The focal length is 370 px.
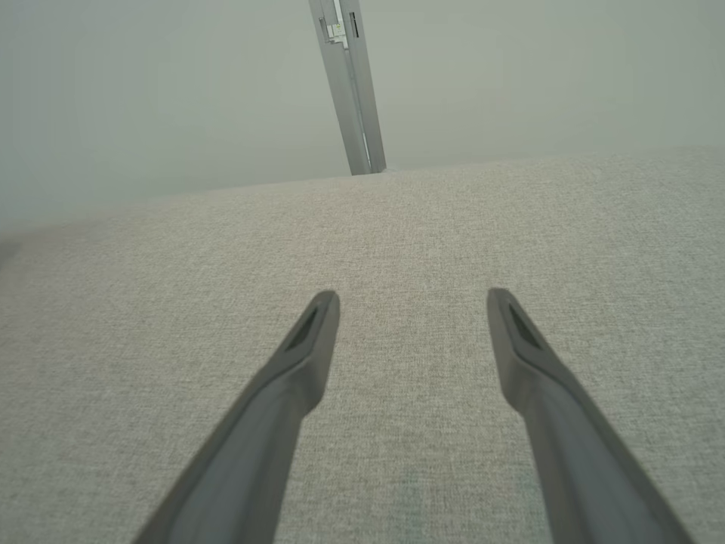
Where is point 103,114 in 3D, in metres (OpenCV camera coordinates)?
(-0.506, -0.308, 0.761)

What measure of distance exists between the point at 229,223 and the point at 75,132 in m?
0.679

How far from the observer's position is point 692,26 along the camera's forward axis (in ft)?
1.608

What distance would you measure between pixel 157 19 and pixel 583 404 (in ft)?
2.670

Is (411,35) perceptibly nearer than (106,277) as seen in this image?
No

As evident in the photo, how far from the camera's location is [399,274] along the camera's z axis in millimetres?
247

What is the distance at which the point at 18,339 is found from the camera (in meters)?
0.280

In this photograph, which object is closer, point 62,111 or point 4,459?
point 4,459

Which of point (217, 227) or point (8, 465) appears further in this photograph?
point (217, 227)

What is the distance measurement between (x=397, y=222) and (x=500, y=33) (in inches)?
18.01

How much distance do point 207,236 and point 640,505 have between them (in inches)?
13.79

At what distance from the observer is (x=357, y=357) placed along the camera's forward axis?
202 millimetres

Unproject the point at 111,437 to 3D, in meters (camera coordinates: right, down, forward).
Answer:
(-0.127, 0.084, 0.197)

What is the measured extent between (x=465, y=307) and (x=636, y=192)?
194 mm

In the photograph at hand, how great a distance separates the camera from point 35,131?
81.3cm

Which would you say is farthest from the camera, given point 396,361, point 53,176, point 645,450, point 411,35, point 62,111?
point 53,176

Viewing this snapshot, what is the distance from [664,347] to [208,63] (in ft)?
2.490

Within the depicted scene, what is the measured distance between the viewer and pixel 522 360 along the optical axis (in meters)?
0.077

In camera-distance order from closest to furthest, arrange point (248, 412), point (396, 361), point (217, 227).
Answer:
1. point (248, 412)
2. point (396, 361)
3. point (217, 227)

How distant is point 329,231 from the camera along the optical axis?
0.309 metres

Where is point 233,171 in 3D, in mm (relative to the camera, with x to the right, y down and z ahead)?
(-260, -205, 785)

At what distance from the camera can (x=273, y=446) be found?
2.70 inches

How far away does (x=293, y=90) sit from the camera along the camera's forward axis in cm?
66.4
